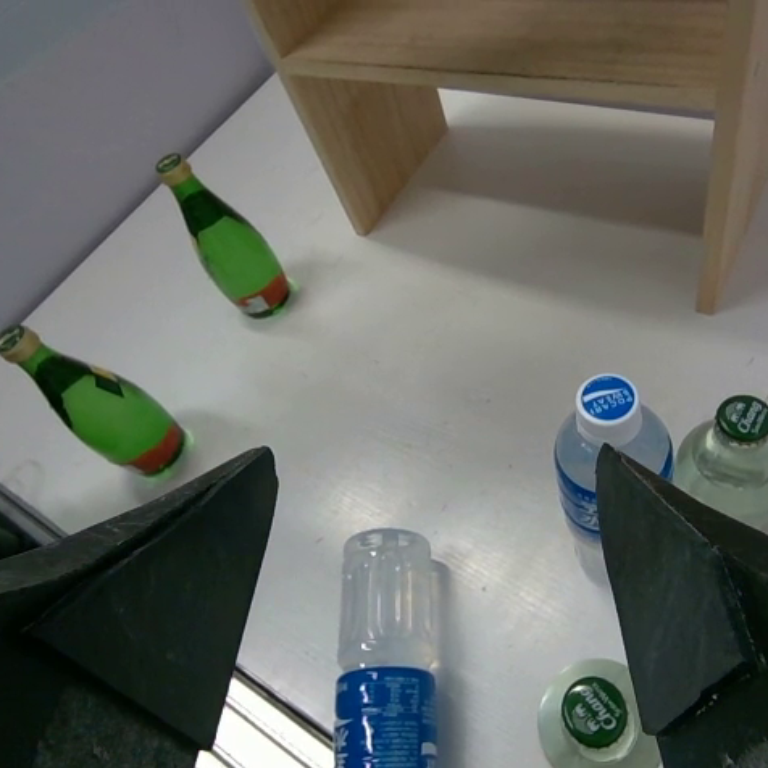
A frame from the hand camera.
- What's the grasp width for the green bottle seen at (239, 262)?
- My estimate is 5.6 cm.
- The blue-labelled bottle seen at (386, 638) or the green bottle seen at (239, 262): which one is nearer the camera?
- The blue-labelled bottle is closer to the camera.
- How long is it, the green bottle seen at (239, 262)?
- Somewhere around 18.4 cm.
